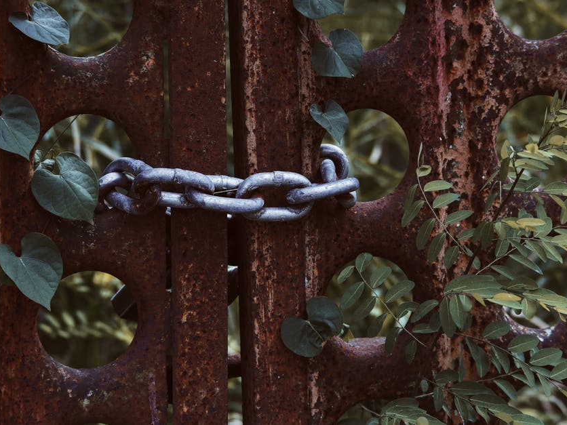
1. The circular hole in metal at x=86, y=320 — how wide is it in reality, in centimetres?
In reality, the circular hole in metal at x=86, y=320 is 6.2 cm wide.
